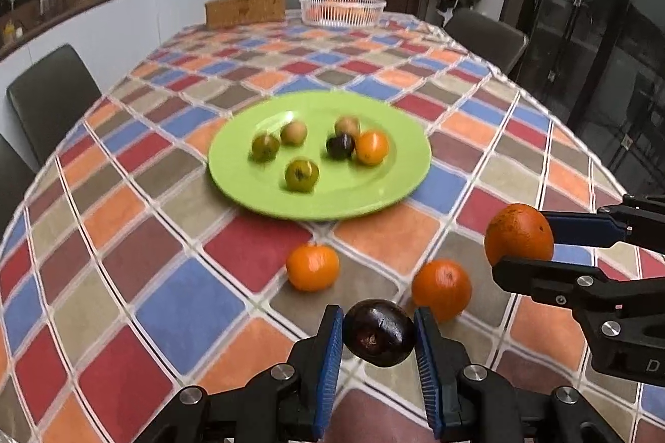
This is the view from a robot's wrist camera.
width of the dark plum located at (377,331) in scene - 2.9 centimeters.
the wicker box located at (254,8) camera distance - 69.0 centimeters.
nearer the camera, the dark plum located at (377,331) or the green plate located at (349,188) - The dark plum.
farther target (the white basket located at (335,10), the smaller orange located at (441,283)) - The white basket.
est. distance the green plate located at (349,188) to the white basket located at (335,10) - 74.3 centimeters.
